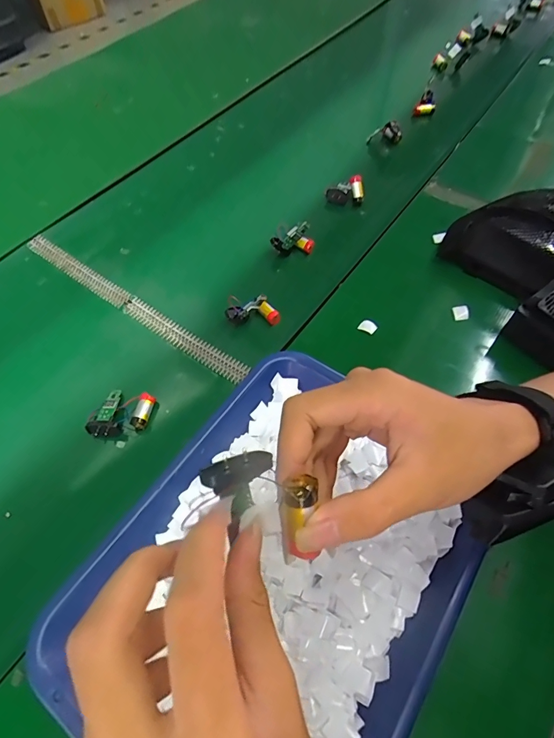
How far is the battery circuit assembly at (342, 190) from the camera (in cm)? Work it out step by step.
Edges: (325, 192), (364, 192)
True span ≈ 5.8 cm
Span in pixels = 364 - 325 = 39 px
Focal length ≈ 400 px
Depth = focal length × true span / span in pixels = 400 × 5.8 / 39 = 59.5 cm
